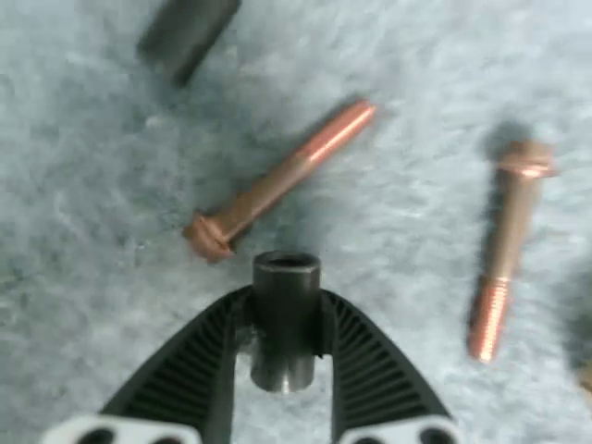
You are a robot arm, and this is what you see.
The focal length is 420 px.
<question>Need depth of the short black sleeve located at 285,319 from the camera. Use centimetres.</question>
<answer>11.3 centimetres</answer>
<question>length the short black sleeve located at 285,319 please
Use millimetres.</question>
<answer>39 millimetres</answer>
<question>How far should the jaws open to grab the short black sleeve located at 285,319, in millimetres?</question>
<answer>19 millimetres</answer>
